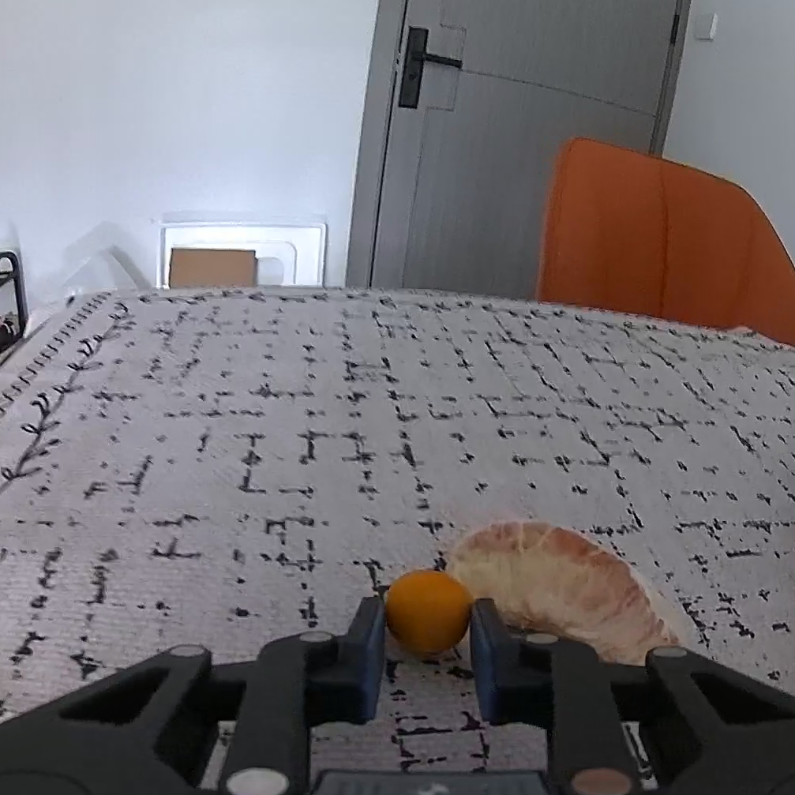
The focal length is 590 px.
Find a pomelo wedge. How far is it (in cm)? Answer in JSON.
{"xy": [564, 594], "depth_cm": 17.3}
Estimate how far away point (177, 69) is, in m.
1.157
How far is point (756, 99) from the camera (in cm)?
106.2
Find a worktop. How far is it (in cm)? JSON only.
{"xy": [200, 436], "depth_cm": 24.0}
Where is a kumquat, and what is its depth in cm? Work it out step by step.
Position in the image: (427, 610)
Edges: (429, 570), (429, 658)
Size in the image = 658 − 570 = 88 px
True size ≈ 2.3 cm
Depth = focal length × true size / size in the image = 590 × 2.3 / 88 = 15.4 cm
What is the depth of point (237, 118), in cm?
127.6
